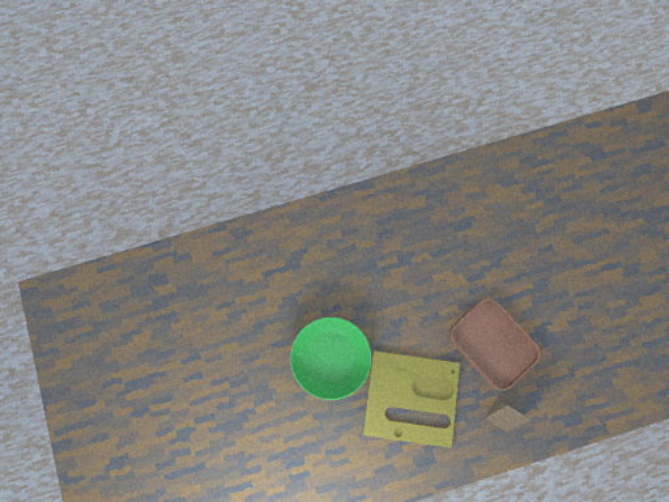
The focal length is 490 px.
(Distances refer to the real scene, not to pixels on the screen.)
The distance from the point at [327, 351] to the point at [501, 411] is 34.4 centimeters.
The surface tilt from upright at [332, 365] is 90°.
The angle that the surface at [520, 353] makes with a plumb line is 90°.
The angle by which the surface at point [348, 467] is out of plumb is 90°.
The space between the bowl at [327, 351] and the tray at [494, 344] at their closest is 16.6 centimeters.
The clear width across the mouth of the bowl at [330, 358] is 15.0 centimeters.
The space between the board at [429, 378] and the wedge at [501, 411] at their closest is 6.0 centimeters.
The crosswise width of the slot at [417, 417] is 2.6 centimeters.
